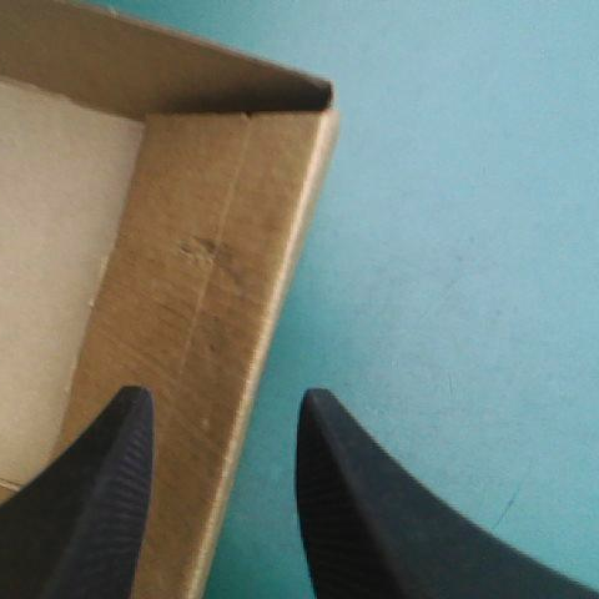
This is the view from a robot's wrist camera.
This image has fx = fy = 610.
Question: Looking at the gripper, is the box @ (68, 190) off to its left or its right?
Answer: Should be left.

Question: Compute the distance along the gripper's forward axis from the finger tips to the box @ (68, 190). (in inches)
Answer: Estimated 6.1 in.

